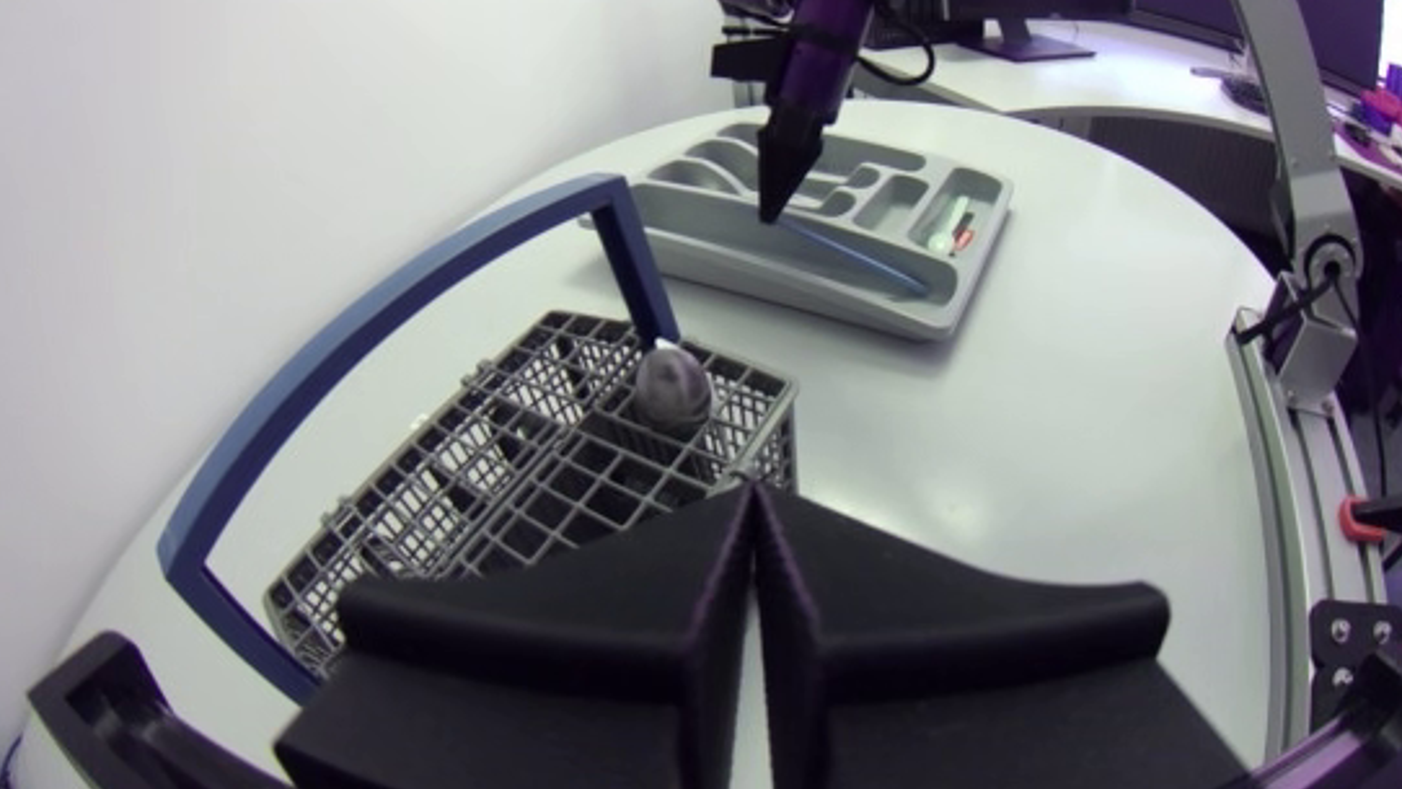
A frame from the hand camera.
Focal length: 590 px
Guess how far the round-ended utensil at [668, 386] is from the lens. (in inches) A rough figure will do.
9 in.
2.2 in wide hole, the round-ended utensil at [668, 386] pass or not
Yes.
